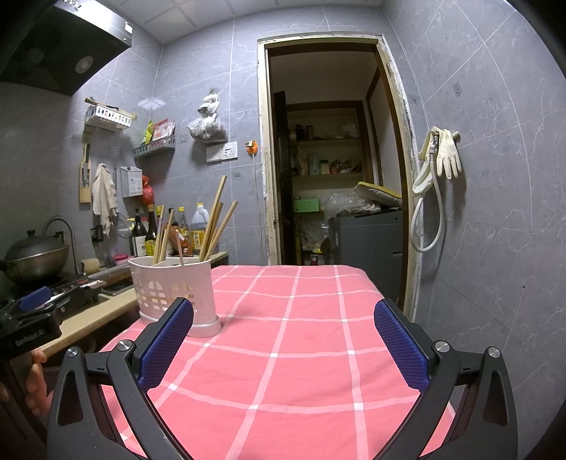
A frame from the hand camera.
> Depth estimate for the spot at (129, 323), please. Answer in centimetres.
I'd say 42.2 centimetres.
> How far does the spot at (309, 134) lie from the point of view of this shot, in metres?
Somewhere near 2.172 metres.
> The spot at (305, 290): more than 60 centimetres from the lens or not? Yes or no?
no
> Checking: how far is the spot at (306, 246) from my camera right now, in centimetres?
Roughly 230.0 centimetres from the viewpoint.
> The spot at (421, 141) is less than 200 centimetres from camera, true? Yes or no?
yes
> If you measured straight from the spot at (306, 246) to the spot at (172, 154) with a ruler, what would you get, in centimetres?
Roughly 162.7 centimetres in a straight line.
